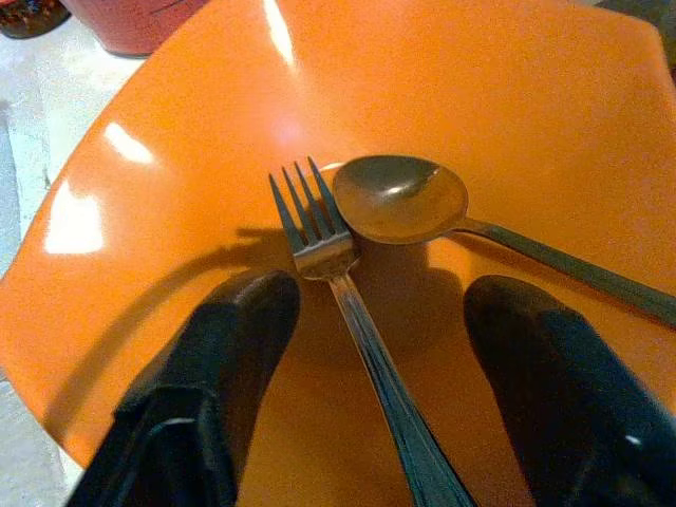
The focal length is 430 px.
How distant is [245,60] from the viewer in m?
0.167

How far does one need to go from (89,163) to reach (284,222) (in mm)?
68

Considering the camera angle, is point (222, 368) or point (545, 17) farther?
point (545, 17)

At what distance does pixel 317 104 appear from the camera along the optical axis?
173 mm

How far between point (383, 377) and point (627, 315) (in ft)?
0.207

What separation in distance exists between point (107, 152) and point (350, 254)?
0.299 ft

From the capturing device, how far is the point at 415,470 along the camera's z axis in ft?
0.250

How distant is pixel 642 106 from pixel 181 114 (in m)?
0.153

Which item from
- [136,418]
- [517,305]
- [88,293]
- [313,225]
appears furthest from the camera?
[313,225]

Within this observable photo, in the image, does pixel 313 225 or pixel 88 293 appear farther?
pixel 313 225

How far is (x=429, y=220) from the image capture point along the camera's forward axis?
14.6 centimetres

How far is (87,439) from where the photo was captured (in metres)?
0.102

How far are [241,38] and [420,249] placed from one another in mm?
107

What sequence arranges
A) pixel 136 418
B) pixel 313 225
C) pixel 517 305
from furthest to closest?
pixel 313 225 → pixel 517 305 → pixel 136 418

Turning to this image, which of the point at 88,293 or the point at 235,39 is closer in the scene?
the point at 88,293

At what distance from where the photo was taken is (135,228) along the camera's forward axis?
0.474ft

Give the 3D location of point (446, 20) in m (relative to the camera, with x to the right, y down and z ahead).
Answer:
(0.038, -0.086, 0.158)

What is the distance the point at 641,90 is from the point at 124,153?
16.8 cm

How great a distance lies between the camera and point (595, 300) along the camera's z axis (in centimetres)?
11.2

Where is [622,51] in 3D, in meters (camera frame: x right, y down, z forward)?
(0.086, -0.062, 0.131)

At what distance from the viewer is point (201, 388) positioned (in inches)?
2.40

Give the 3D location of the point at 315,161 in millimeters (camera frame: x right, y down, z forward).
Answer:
(-11, -36, 172)

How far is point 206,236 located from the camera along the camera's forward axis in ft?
0.510
